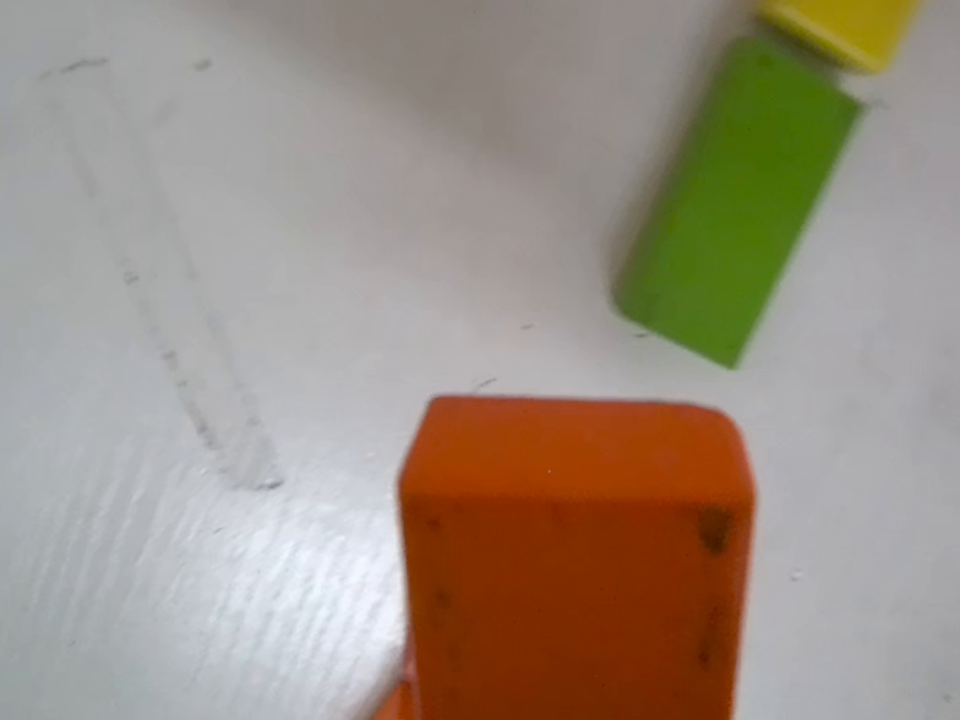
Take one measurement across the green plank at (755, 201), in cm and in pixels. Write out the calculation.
True size: about 3.1 cm
Edges: (673, 160), (806, 227)
Size in the image = sqrt((806 - 673)^2 + (227 - 160)^2) = 149 px
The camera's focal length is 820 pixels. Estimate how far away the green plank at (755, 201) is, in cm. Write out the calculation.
Depth = focal length * true size / size in the image = 820 * 3.1 / 149 = 17.1 cm
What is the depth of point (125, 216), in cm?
16.3
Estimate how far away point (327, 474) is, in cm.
18.3
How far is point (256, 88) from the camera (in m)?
0.161
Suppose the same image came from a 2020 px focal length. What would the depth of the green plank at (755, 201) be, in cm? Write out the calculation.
Depth = focal length * true size / size in the image = 2020 * 3.1 / 149 = 42.0 cm
